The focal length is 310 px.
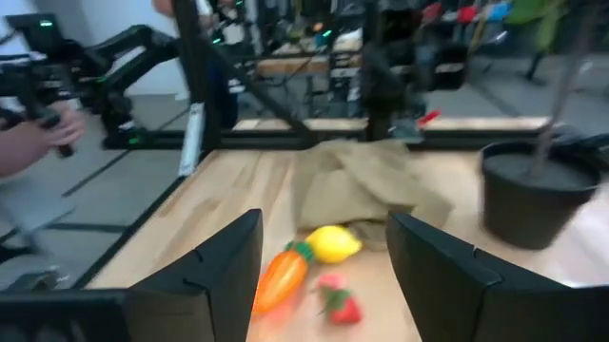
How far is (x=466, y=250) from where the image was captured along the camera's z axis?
0.074 m

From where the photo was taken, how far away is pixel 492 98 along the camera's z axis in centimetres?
340.0

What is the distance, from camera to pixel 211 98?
2.077 ft

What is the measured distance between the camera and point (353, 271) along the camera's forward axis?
35.9 cm

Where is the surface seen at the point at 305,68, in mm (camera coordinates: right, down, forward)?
(15, -518, 1570)

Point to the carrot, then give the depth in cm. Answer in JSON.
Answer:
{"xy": [281, 279], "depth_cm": 31.3}

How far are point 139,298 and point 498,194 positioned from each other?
0.398m

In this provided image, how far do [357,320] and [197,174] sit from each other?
1.354 feet

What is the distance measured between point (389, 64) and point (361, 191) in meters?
0.174

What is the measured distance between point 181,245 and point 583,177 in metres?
0.492

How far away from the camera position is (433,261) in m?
0.077

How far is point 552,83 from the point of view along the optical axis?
372.8cm

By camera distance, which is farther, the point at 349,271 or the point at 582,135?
the point at 582,135

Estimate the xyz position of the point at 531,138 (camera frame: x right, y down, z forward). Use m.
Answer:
(0.454, -0.065, 0.610)

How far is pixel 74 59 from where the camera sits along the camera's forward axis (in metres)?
0.606

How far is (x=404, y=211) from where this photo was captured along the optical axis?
393 mm

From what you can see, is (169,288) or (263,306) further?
(263,306)

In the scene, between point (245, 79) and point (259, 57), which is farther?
point (259, 57)
